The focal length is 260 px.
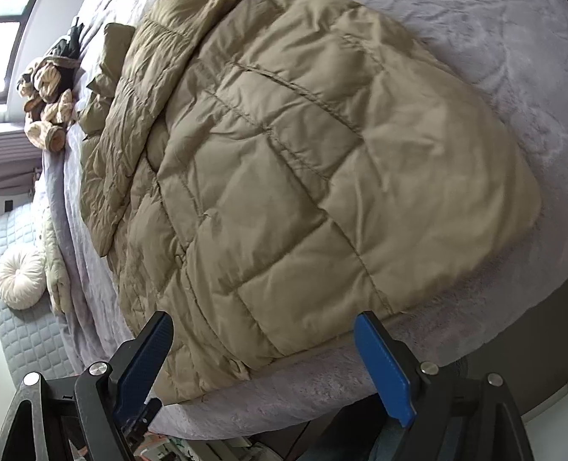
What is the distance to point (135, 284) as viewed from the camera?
330 millimetres

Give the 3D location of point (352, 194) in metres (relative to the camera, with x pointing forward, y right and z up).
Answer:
(0.142, 0.038, 0.020)

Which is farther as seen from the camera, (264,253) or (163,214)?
(163,214)

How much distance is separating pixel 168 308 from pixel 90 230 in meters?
0.312

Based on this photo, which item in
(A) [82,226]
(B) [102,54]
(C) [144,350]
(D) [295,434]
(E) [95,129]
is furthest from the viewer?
(D) [295,434]

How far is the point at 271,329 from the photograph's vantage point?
175 mm

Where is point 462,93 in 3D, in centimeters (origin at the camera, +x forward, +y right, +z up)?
(10.7, 10.1, 7.8)

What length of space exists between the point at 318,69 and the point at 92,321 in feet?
3.236

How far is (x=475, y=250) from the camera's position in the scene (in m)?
0.104

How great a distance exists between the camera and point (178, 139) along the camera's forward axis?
22.8 centimetres

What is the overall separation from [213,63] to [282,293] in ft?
0.685

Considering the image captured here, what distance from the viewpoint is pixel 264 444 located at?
44.22 inches

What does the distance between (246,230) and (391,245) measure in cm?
9.7

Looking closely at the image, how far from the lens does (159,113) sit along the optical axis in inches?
10.11

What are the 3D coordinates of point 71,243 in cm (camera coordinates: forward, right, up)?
(70.4, -74.5, -3.2)

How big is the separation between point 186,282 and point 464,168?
24.1 cm

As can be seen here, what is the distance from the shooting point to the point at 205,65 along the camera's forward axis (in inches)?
8.07

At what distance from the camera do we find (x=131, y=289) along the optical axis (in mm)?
359

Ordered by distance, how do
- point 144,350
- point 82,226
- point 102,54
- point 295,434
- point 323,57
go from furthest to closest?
point 295,434 → point 82,226 → point 102,54 → point 323,57 → point 144,350

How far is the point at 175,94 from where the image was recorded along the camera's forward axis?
23.8cm

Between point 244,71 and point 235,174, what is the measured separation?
0.091 metres

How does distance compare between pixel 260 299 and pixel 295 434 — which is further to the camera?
pixel 295 434
